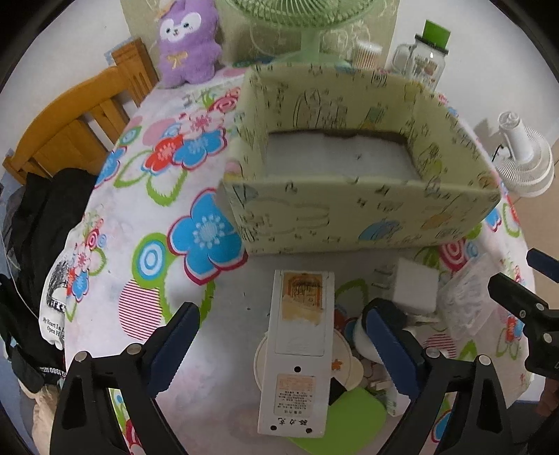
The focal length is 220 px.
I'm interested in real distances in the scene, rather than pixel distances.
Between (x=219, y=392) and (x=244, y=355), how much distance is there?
42mm

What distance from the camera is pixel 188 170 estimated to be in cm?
22.3

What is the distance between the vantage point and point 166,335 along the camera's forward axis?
3.01 inches

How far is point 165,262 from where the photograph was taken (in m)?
0.184

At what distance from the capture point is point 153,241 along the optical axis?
191 mm

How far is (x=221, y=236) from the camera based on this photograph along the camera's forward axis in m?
0.192

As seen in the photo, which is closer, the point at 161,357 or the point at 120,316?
the point at 161,357

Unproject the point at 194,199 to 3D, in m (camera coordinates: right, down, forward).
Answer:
(-0.091, -0.047, 0.208)

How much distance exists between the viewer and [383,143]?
8.79 inches

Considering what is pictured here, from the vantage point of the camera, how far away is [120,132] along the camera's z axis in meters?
0.438

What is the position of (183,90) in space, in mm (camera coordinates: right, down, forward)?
(-190, -298, 306)

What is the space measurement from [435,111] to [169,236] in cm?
30.1

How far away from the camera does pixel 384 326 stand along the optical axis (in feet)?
0.291

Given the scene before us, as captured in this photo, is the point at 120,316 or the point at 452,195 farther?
the point at 120,316

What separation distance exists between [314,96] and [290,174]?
0.085 metres

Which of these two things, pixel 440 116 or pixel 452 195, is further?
pixel 440 116

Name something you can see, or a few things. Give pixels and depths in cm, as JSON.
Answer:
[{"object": "empty pale-green patterned box", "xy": [349, 217], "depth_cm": 11.6}, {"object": "long white remote control", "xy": [297, 354], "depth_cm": 12.5}]

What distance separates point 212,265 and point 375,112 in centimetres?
23.1
